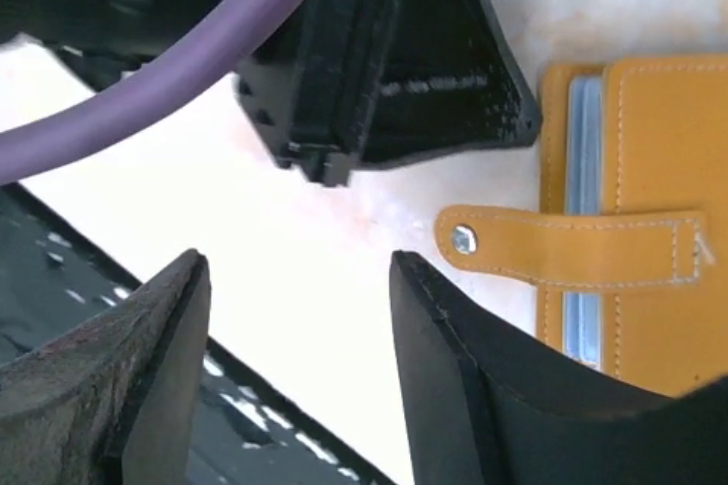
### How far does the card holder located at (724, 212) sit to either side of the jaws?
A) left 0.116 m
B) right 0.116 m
B

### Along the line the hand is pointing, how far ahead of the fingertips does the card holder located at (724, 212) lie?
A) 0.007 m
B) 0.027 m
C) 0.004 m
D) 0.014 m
B

